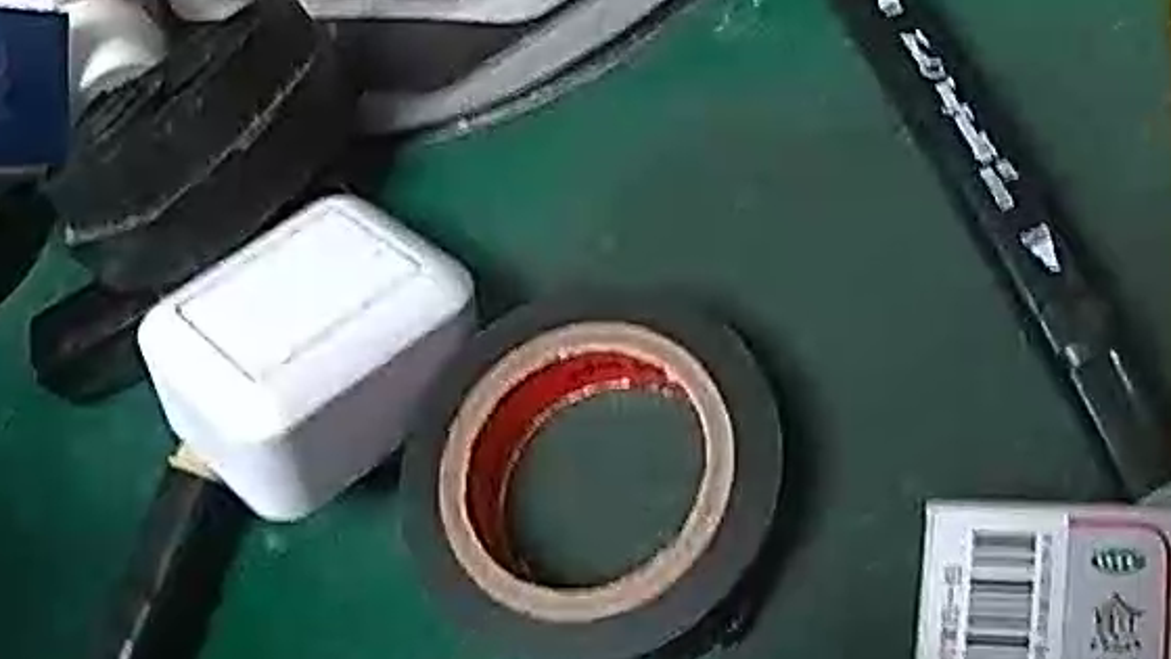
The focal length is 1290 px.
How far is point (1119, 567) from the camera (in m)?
0.142
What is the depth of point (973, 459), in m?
0.190
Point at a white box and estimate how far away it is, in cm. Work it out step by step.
Position in the image: (297, 356)
Endpoints: (181, 443), (451, 259)
Apparent size = sqrt((451 - 181)**2 + (443 - 259)**2) = 327 px
Physical size ~ 5.3 cm
Depth = focal length * physical size / apparent size = 1290 * 5.3 / 327 = 20.9 cm
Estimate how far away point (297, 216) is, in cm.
22.1
